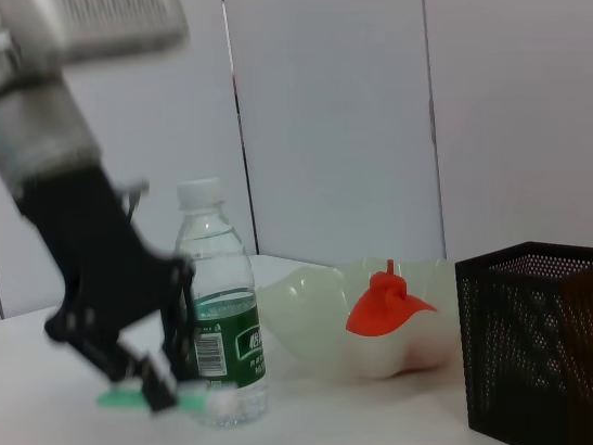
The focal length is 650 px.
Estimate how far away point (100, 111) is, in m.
0.931
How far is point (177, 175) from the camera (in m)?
1.000
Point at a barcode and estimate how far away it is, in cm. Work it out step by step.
Location: (208, 344)
Edge pixels: (207, 335), (213, 375)
Span in the image = √((213 - 207)² + (375 - 335)²) = 40 px
True span ≈ 2.9 cm
Distance = focal length · true span / span in the image = 650 · 2.9 / 40 = 47.1 cm
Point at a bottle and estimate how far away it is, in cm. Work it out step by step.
Location: (228, 353)
Edge pixels: (202, 179), (238, 423)
Span in the image = √((238 - 202)² + (423 - 179)²) = 247 px
True span ≈ 17.5 cm
Distance = focal length · true span / span in the image = 650 · 17.5 / 247 = 46.1 cm
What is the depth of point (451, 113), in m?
0.690
